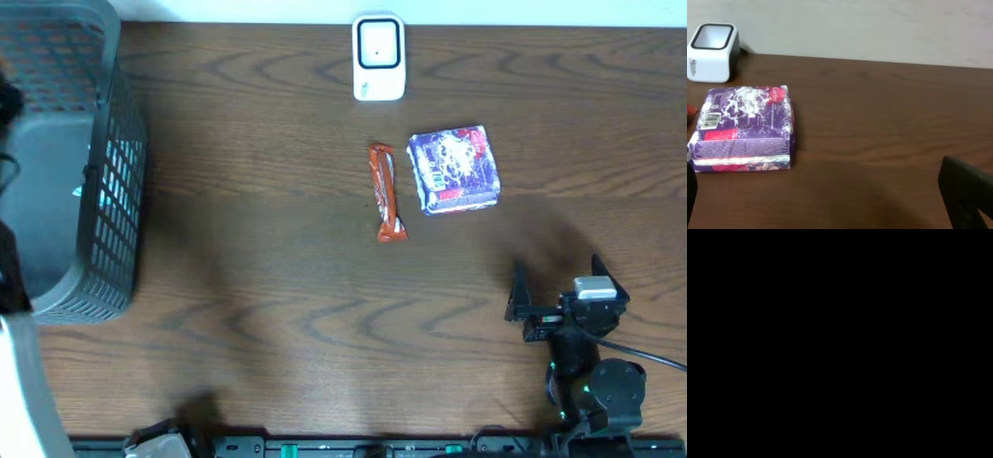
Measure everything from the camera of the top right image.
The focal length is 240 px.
In the photo, the white barcode scanner at (711, 52) is found to the left of the gripper.
Centering the tool tip on the purple snack pack at (744, 127) calls for a sideways translation of 3 inches left.
To be level with the purple snack pack at (744, 127), the gripper must still advance 7 inches.
The estimated depth of the white barcode scanner at (711, 52) from the camera is 18 inches.
